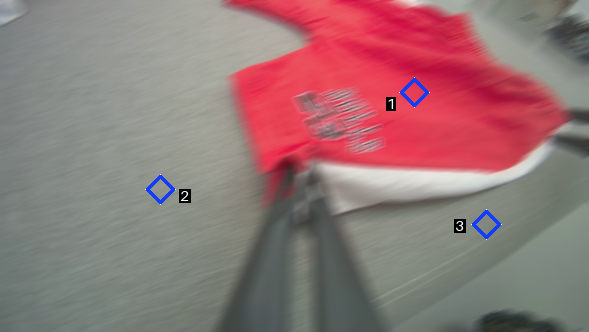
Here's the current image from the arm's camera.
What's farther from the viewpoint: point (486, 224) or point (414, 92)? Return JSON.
{"result": "point (414, 92)"}
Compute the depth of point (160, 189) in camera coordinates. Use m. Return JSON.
{"result_m": 0.118}
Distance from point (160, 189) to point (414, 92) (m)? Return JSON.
{"result_m": 0.206}
